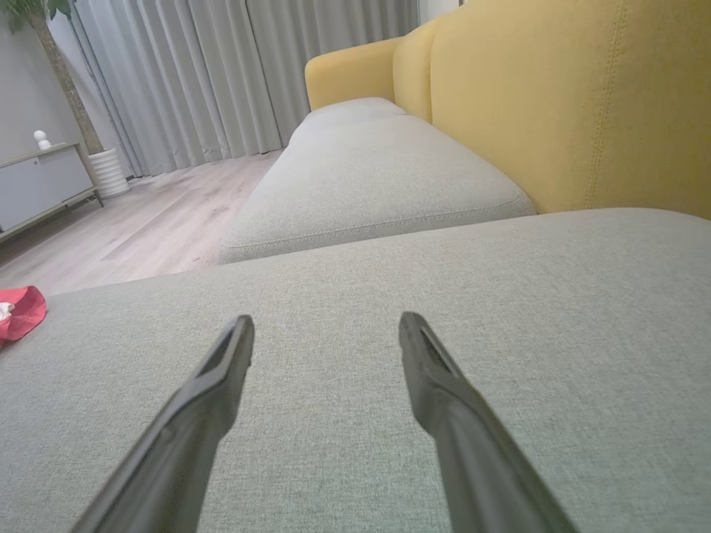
1. What's the distance from my viewpoint to the TV cabinet seen at column 25, row 178 in meters? Just the number.
2.07
2. Range to the surface at column 232, row 144 in meters? Just the number.
3.62
3. Could you check if the surface at column 543, row 52 is closer to the camera than 0.8 m? Answer yes or no.
yes
4. Which is the more distant of the surface at column 289, row 226 and the surface at column 297, row 461?
surface at column 289, row 226
5. What's nearer the camera in this picture, the surface at column 88, row 270 or the surface at column 29, row 109?
surface at column 88, row 270
6. Give me the depth of the surface at column 396, row 78. (in meters) Just the number.
2.38
